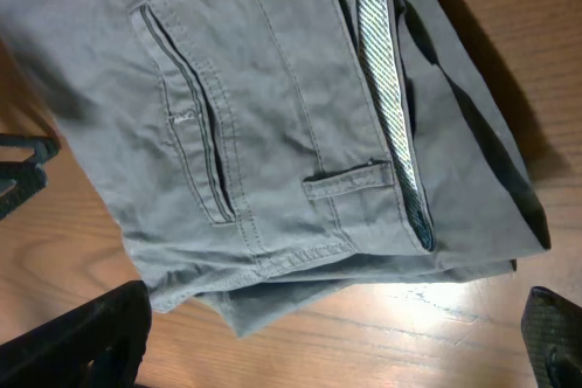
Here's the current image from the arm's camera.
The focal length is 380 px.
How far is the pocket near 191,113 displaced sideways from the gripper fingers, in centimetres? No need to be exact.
Compared with the fingertips, the pocket near 191,113 sits off to the side by 9 centimetres to the left.
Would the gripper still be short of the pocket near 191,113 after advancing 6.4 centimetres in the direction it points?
yes
